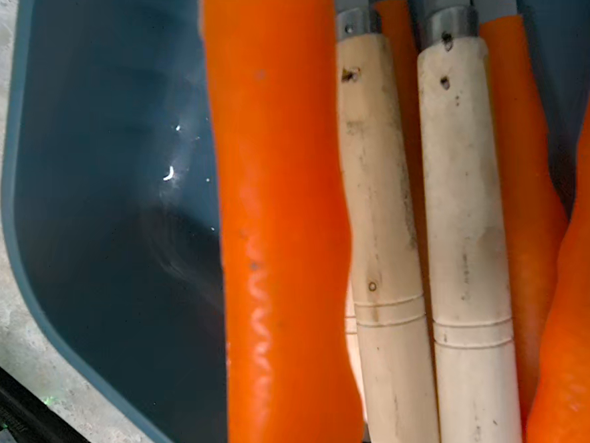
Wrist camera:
how far away is the surface at (460, 209) from the camera in this shot
Tell me briefly.
Looks like 13.4 centimeters.

Assess if the surface at (373, 152) is at a larger distance from the camera than the sickle at (287, 292).
Yes.

Report the depth value at the surface at (357, 11). Answer in a sentence.
It's roughly 15.2 centimeters from the lens.

At what distance from the camera does the surface at (412, 242) appear? Tell me briefly.
Maybe 14.3 centimeters.

How far would I have to move to get from the sickle at (287, 292) to the surface at (489, 392) in a straight line? Tell me briefly.
About 9.0 centimeters, straight-line.

